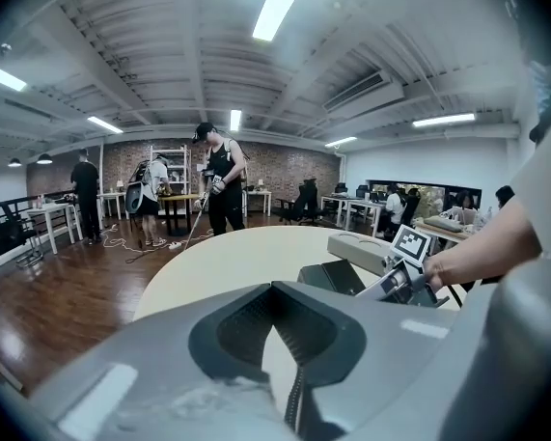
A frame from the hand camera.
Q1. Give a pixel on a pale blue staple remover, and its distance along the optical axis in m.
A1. I can't tell, because I don't see any pale blue staple remover.

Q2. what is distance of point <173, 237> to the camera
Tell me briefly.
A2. The camera is separated from point <173, 237> by 2.29 metres.

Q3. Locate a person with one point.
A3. <216, 175>

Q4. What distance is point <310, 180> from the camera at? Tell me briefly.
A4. The estimated depth of point <310, 180> from the camera is 2.77 metres.

